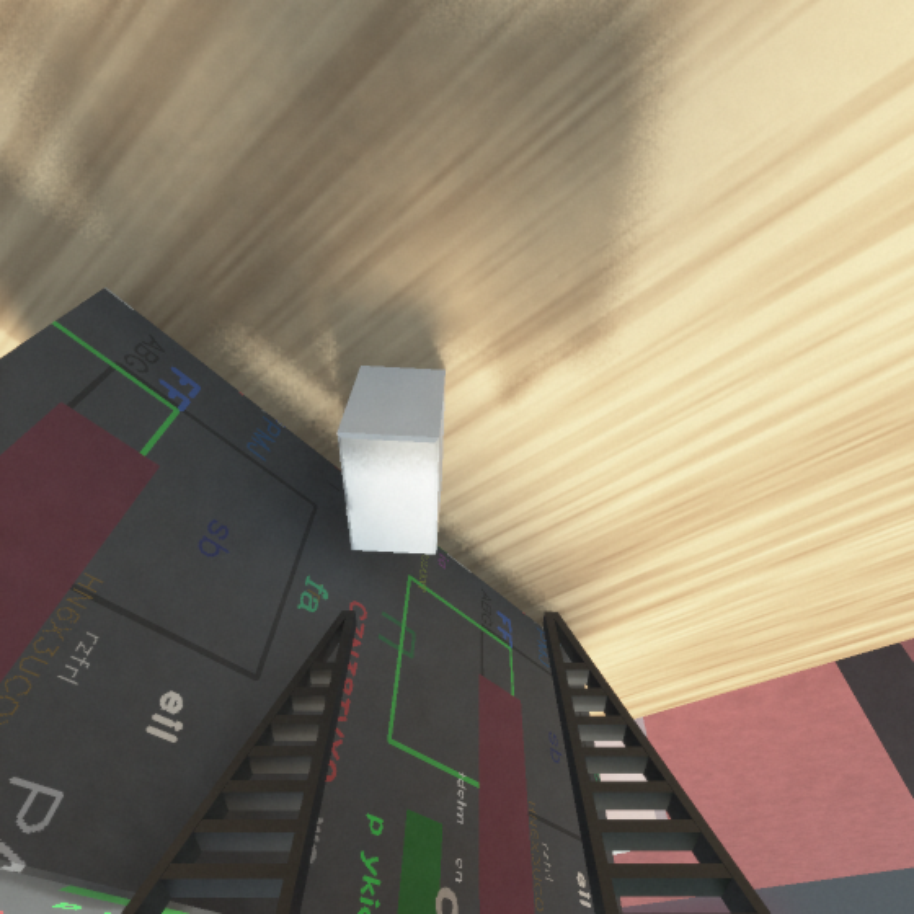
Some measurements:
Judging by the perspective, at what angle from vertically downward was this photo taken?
approx. 39°
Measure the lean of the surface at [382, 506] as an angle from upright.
approx. 90°
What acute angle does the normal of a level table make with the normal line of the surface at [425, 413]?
approx. 90°
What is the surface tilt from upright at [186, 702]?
approx. 0°
